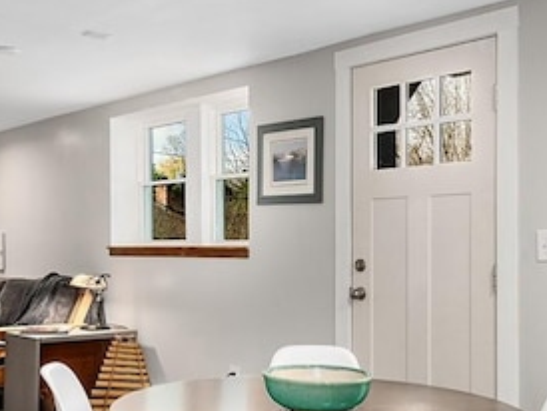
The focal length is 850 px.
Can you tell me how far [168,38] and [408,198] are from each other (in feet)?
4.66

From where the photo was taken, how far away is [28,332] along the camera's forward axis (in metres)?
5.35

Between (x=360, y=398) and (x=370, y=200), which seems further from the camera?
(x=370, y=200)

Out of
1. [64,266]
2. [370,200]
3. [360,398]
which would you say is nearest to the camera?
[360,398]

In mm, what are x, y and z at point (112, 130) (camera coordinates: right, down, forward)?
(-1138, -523, 6018)

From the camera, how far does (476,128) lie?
373 centimetres

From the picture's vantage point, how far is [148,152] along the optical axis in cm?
603

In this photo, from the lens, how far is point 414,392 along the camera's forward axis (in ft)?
8.10

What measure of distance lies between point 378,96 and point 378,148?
0.25 metres

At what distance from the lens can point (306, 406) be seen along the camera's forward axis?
79.6 inches

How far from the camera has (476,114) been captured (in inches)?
147

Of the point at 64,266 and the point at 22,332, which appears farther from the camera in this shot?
the point at 64,266

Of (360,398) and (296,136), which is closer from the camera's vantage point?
(360,398)

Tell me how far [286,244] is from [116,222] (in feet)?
6.01

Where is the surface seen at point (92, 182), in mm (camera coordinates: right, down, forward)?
(-1328, -164, 6217)

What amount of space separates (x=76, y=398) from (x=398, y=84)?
2.50 metres

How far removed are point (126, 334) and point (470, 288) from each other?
2.66m

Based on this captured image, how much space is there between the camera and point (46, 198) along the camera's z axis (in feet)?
22.3

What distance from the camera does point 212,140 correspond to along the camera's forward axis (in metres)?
5.46

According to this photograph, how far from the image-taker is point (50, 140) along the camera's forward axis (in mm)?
6753

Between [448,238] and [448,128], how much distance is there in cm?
49

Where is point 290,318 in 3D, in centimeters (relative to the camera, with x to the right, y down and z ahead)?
(9, 61, 456)

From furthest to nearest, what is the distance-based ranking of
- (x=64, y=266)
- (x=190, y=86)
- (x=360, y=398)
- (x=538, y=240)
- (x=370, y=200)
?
(x=64, y=266), (x=190, y=86), (x=370, y=200), (x=538, y=240), (x=360, y=398)
